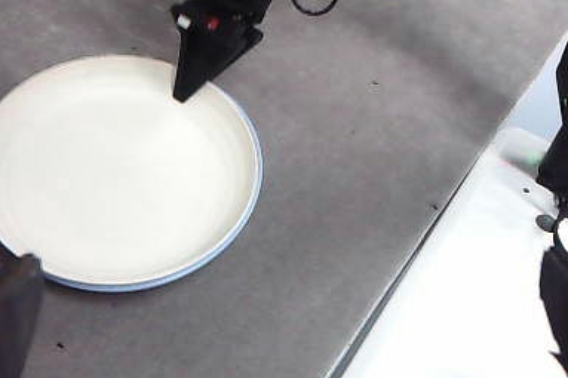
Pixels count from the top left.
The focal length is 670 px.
**Question:** Locate a blue plate and estimate the distance from the camera (centimeters).
**Answer:** x=249, y=196, 55 centimeters

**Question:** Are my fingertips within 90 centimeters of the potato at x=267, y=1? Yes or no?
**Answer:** No potato in view, so I can't say.

